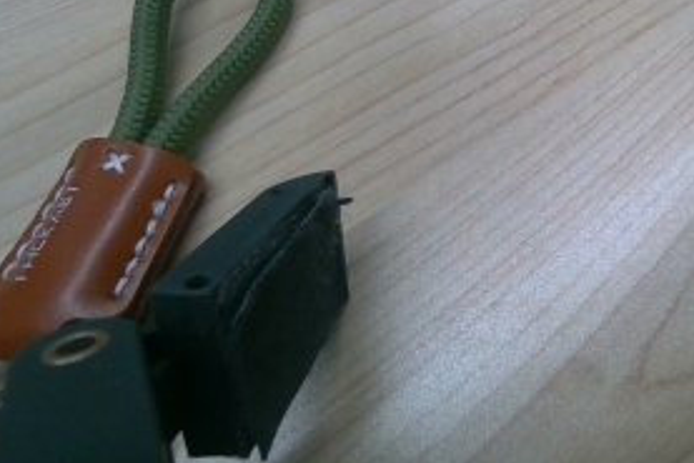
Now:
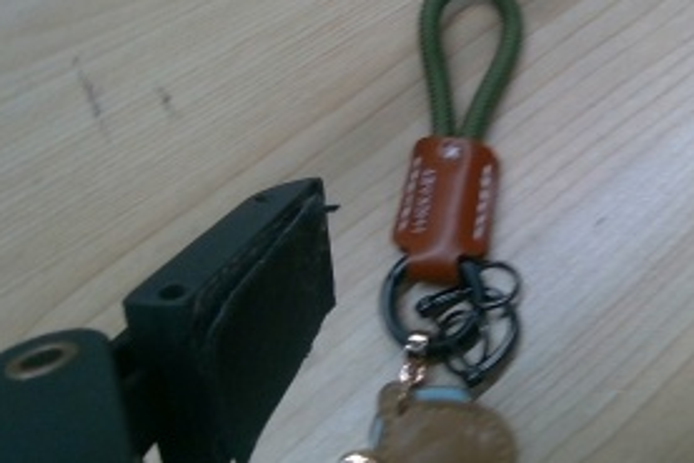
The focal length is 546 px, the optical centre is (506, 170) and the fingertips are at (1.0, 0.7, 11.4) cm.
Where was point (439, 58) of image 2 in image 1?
[161, 41]
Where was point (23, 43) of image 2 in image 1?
out of view
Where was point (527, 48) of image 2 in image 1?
[295, 33]
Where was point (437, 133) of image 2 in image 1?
[113, 136]
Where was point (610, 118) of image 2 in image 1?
[384, 128]
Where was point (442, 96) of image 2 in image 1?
[142, 90]
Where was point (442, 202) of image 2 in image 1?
[80, 234]
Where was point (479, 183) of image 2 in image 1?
[151, 210]
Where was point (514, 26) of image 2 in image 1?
[272, 1]
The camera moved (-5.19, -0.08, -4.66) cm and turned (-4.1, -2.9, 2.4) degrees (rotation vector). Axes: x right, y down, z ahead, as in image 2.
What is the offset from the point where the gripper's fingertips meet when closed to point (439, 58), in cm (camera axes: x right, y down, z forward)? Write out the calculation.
In image 1: (161, 41)
Lens distortion: small
Without the rotation = (161, 41) rotated by (4.1, 2.9, -2.4) degrees = (187, 18)
Parallax in x = 187 - 439 = -252 px
Pixels from centre = 187 - 506 = -319 px
Depth = (focal length × move right - pixels from centre × move ahead) / parallax = (546 × (-5.19) - (-319) × (-4.66)) / (-252) = (-2833.74 - 1486.54) / (-252) = -4320.28 / (-252) = 17.1 cm
Right of the camera = (x - centre x) × depth / focal length = (439 - 506) × 17.1 / 546 = -2.1 cm
Down from the camera = (y - centre y) × depth / focal length = (58 - 170) × 17.1 / 546 = -3.5 cm
From the fingertips = (right, down, depth) - fingertips = (-2.1, -3.5, 17.1) - (1.0, 0.7, 11.4) = (-3.1, -4.2, 5.7) cm
Between the fingers? no
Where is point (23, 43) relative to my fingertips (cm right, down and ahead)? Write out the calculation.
In image 1: out of view, so can't triangulate
Estimated depth ≈ 19.2 cm
Right of the camera ≈ -17.2 cm
Down from the camera ≈ -4.5 cm
From the fingertips = (right, down, depth) - fingertips = (-17.2, -4.5, 19.2) - (1.0, 0.7, 11.4) = (-18.2, -5.2, 7.8) cm
Between the fingers? no
